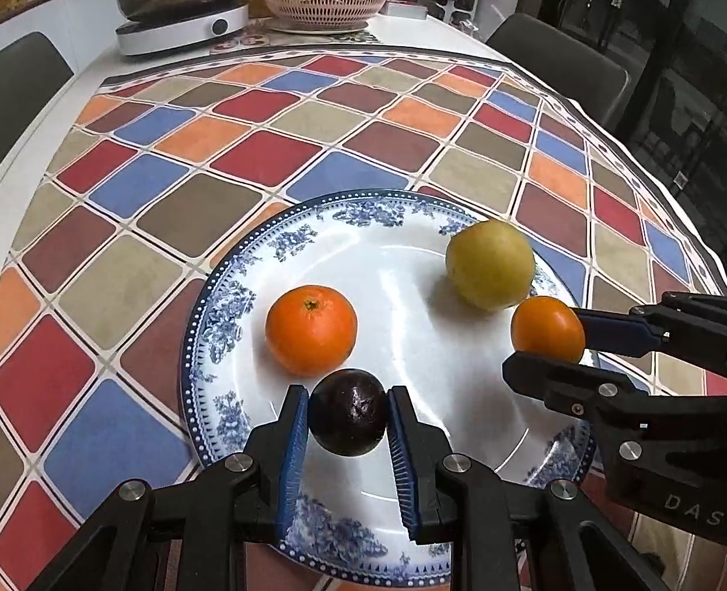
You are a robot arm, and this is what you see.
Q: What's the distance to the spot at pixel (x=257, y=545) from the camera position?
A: 0.116 m
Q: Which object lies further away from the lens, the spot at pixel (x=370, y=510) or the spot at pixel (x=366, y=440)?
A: the spot at pixel (x=370, y=510)
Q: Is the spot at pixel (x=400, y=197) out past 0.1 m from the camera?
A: yep
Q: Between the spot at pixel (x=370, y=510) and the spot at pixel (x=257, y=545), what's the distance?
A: 0.050 m
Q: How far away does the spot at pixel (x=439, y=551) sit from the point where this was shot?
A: 0.115 m
